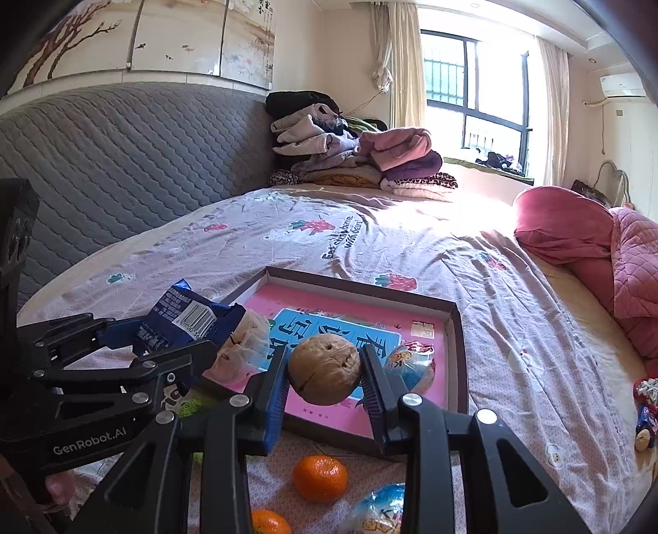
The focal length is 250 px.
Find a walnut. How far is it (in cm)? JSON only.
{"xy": [324, 369], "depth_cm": 9.7}
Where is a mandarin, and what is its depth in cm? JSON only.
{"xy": [320, 479], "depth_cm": 13.9}
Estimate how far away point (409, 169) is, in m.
1.041
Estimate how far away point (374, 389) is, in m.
0.083
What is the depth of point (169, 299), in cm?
15.0
